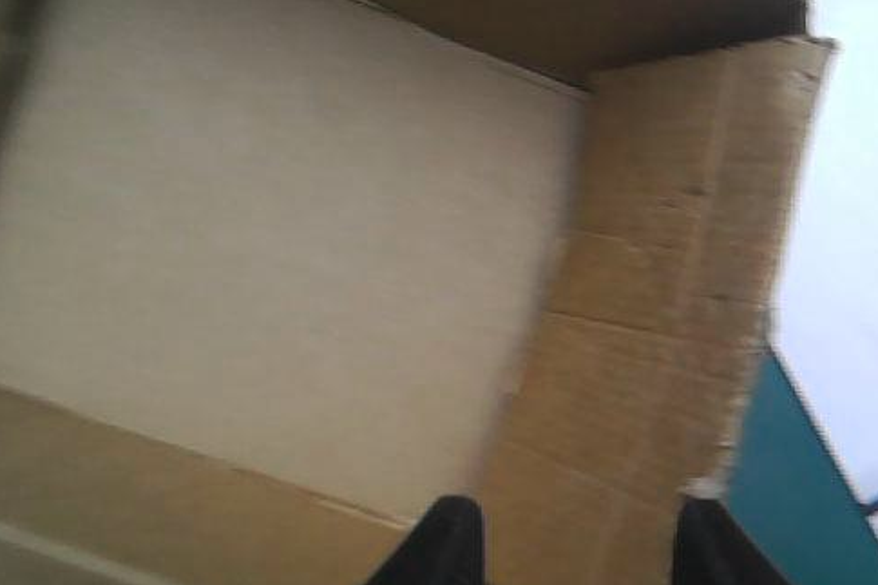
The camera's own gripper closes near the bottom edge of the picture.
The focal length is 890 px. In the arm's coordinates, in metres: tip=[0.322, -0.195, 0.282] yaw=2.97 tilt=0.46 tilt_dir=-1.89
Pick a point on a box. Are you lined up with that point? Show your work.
Box: at (343, 261)
Where the gripper would land: (529, 468)
Error right in the picture ≈ -0.066 m
Error up in the picture ≈ 0.070 m
Picture right, in the arm's axes = (cos(yaw), sin(yaw)) = (cos(2.97), sin(2.97)) = (-0.985, 0.171)
Picture up, in the arm's axes = (-sin(yaw), cos(yaw)) = (-0.171, -0.985)
Move = error right × picture right + error up × picture up = -0.066 × (-0.985, 0.171) + 0.070 × (-0.171, -0.985) = (0.053, -0.080) m
Goal = tip + move = (0.322, -0.195) + (0.053, -0.080) = (0.375, -0.275) m
Distance to move = √(0.053² + (-0.080)²) = 0.096 m
Lined up (within 0.02 m)? 0.096 ≥ 0.02, so no
